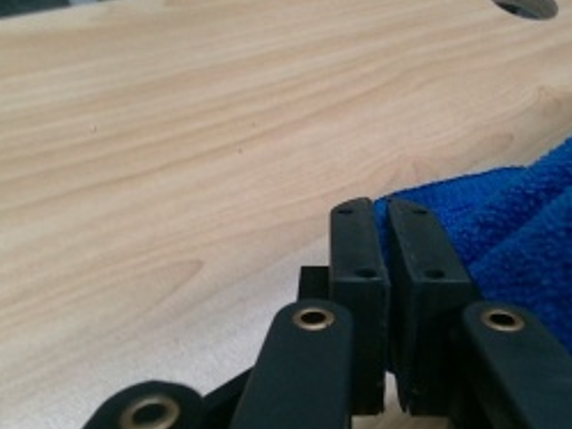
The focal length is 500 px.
Estimate the camera's range to the surface at 350,136. Write numbers in words.
Twenty-three centimetres
Pick the farther one: the surface at 111,42 or the surface at 180,198.
The surface at 111,42
From where this photo was taken, how far away is the surface at 306,203? Write numbers in words.
Twenty centimetres
